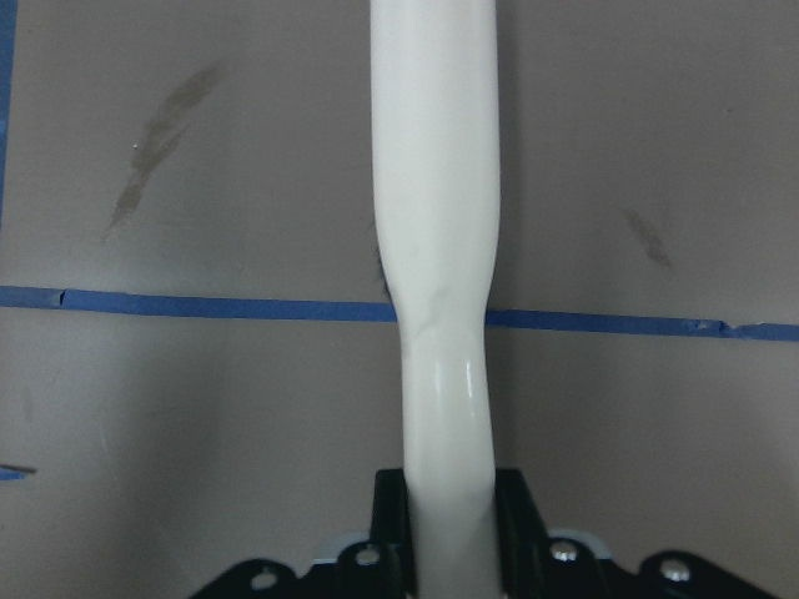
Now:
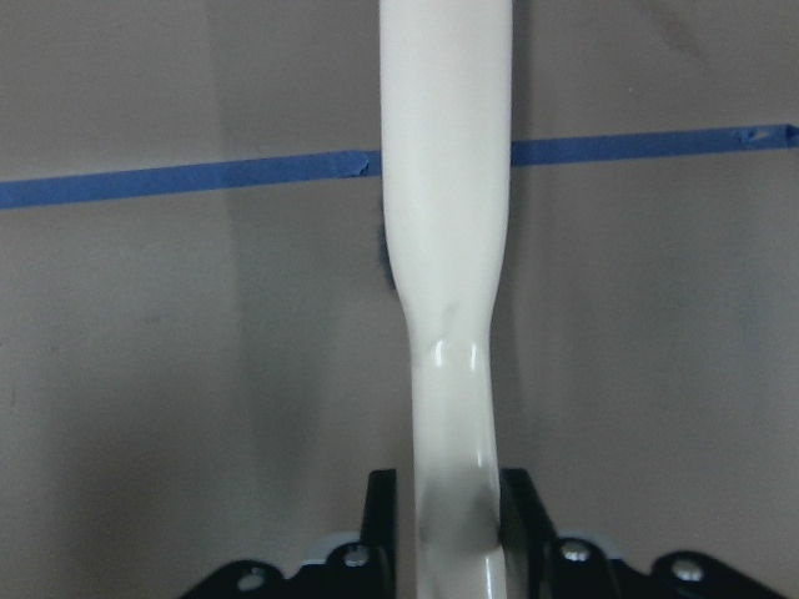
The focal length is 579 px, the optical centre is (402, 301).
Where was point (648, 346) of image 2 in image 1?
[606, 464]
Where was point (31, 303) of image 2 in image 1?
[181, 386]
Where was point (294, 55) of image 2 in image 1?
hidden
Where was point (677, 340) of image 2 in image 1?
[626, 462]
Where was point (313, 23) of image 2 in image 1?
hidden
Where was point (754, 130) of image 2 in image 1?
[698, 322]
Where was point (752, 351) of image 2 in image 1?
[675, 475]
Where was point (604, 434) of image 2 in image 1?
[568, 523]
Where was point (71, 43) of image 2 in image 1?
[235, 201]
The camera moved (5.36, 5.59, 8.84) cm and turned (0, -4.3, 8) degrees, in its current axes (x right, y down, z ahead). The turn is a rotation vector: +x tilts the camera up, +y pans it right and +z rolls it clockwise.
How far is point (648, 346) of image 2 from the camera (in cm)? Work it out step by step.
In image 1: (606, 464)
Lens distortion: small
With the camera's turn undone = (606, 464) rotated by (0, 4.3, -8) degrees = (678, 435)
Shift in y = 435 - 346 = 89 px
Pixels from centre = 435 - 301 = 134 px
Depth = (focal length × move down - pixels from centre × move ahead) / shift = (579 × 5.59 - 134 × 8.84) / 89 = (3236.61 - 1184.56) / 89 = 2052.05 / 89 = 23.1 cm
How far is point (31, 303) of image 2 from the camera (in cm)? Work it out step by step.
In image 1: (181, 386)
Lens distortion: small
With the camera's turn undone = (181, 386) rotated by (0, 4.3, -8) degrees = (243, 410)
Shift in x = 243 - 31 = 212 px
Pixels from centre = 243 - 402 = -159 px
Depth = (focal length × move right - pixels from centre × move ahead) / shift = (579 × 5.36 - (-159) × 8.84) / 212 = (3103.44 - (-1405.56)) / 212 = 4509 / 212 = 21.3 cm
